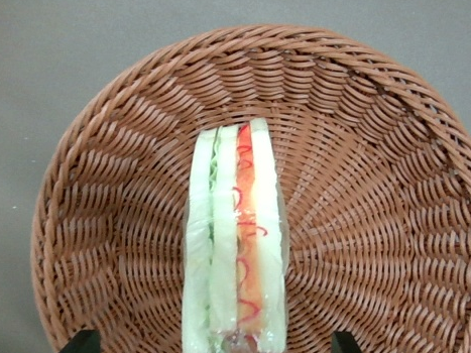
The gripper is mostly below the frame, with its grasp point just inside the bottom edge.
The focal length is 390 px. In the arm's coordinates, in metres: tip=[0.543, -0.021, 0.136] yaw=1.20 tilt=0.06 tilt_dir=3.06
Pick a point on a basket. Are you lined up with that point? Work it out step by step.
Basket: pixel (396, 227)
Spot straight below the gripper: (220, 328)
Offset right in the picture ~ 0.117 m
Offset up in the picture ~ 0.028 m
Picture right, in the arm's axes = (cos(yaw), sin(yaw)) = (cos(1.20), sin(1.20)) = (0.362, 0.932)
Picture up, in the arm's axes = (-sin(yaw), cos(yaw)) = (-0.932, 0.362)
Move = offset right * picture right + offset up * picture up = 0.117 * (0.362, 0.932) + 0.028 * (-0.932, 0.362) = (0.016, 0.119) m
Target = tip + move = (0.543, -0.021) + (0.016, 0.119) = (0.559, 0.098) m
Distance to move = sqrt(0.016**2 + 0.119**2) = 0.120 m
Lined up (within 0.02 m)? 0.120 >= 0.02, so no
